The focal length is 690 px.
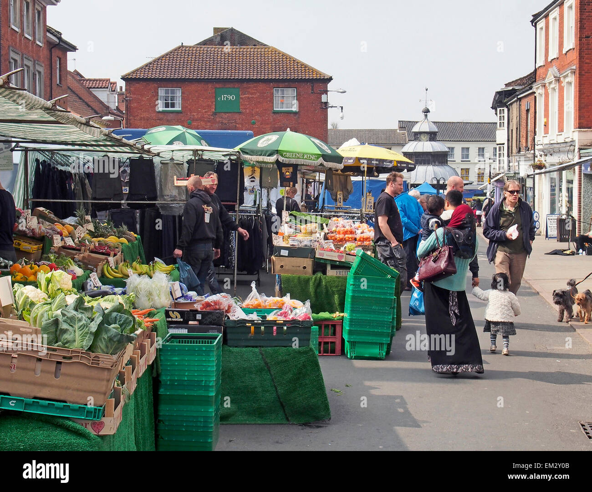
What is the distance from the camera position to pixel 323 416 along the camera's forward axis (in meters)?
6.09

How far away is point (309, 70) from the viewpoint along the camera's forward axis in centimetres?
4409

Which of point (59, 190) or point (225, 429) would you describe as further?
point (59, 190)

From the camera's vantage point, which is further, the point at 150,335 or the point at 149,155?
the point at 149,155

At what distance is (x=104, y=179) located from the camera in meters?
13.9

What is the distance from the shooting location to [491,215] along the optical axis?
9922 millimetres

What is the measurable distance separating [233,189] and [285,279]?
5.30 metres

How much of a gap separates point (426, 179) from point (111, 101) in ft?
96.5

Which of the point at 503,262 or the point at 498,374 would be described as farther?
the point at 503,262

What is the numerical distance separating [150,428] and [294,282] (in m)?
4.61

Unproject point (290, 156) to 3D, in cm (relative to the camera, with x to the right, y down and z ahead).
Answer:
(-11, -169, 1293)

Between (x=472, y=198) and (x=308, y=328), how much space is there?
218 ft

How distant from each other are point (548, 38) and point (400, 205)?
2725 centimetres

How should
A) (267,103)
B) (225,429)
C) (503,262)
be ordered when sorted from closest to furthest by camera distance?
(225,429) → (503,262) → (267,103)

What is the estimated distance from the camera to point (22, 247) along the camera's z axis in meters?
8.76

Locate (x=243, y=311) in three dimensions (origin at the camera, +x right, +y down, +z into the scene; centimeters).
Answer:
(-52, 65, 678)

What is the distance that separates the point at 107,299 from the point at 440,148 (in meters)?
69.1

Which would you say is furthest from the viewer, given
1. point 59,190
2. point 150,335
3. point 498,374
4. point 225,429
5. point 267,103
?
point 267,103

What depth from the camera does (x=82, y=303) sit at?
4234 mm

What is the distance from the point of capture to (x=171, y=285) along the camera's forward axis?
22.2ft

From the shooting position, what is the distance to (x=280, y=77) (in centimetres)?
4369

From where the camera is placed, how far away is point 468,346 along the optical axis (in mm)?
7594
